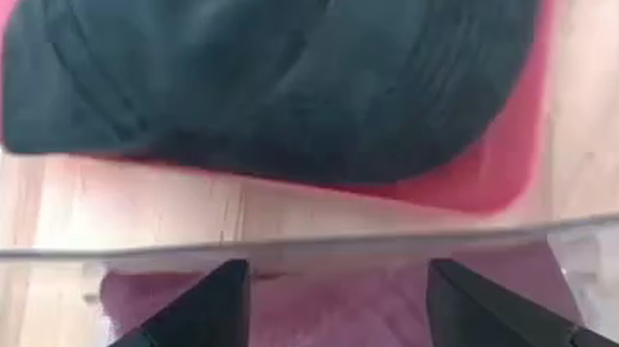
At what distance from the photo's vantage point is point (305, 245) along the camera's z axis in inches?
10.59

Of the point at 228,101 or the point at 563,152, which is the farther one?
the point at 563,152

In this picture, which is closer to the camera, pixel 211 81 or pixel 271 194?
pixel 211 81

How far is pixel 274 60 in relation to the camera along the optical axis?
190 mm

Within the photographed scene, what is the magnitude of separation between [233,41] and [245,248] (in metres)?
0.124

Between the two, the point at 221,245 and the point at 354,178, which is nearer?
the point at 354,178

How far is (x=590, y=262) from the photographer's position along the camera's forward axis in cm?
25.1

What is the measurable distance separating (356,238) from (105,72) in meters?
0.138

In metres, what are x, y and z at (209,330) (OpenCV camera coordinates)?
(-0.014, 0.021, 0.074)

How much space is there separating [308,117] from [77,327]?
17.7 cm

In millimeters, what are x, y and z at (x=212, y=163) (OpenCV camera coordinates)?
(-37, -4, 208)

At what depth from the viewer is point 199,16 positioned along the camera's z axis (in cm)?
17.7

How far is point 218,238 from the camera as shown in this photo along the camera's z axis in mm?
280

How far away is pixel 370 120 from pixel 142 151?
0.084 m

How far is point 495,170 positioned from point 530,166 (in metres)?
0.013

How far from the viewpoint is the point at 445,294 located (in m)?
0.093

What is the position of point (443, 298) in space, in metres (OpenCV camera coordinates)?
(0.023, 0.021, 0.095)

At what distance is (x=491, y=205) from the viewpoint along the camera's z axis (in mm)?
202

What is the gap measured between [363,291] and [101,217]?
0.163 metres

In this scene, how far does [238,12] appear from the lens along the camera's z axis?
0.178m

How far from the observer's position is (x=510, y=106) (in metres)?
0.219
